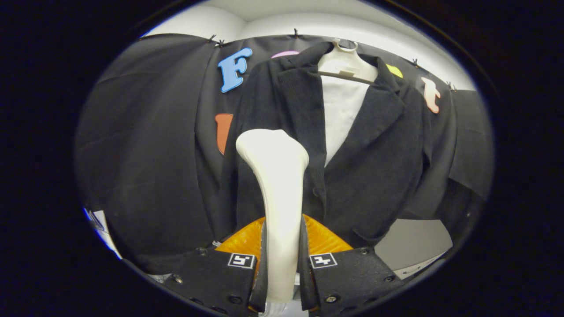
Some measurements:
farther from lens, the dark jacket located at (374,163) or the white garment steamer located at (277,176) - the dark jacket
distance the white panel located at (341,114) to the spot at pixel (359,79) - 9.8 cm
the spot at pixel (328,200) farther than the spot at pixel (320,234) by - 13.3 cm
range the spot at pixel (263,224) to the white garment steamer located at (277,176) - 5.5 cm
viewer distance to the white panel located at (341,114) - 21.0 cm
